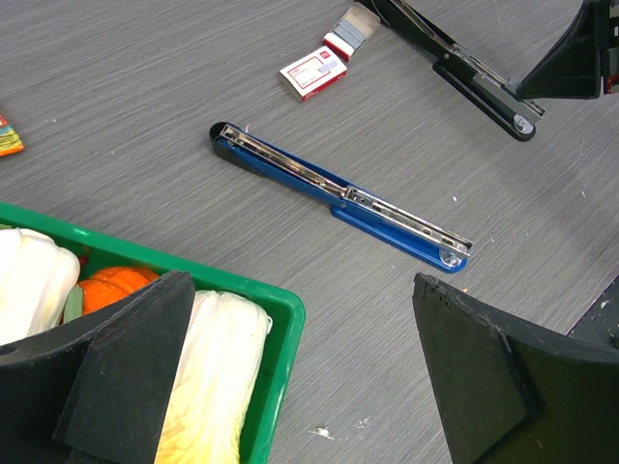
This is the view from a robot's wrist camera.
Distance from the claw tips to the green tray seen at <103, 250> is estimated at 0.191 metres.
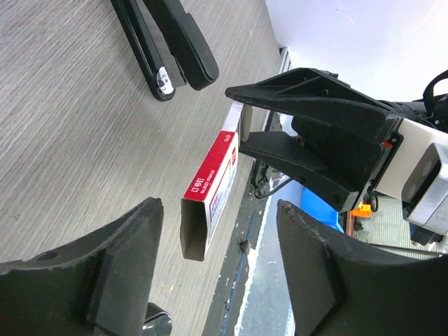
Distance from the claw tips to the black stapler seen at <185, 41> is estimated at 0.162 metres.
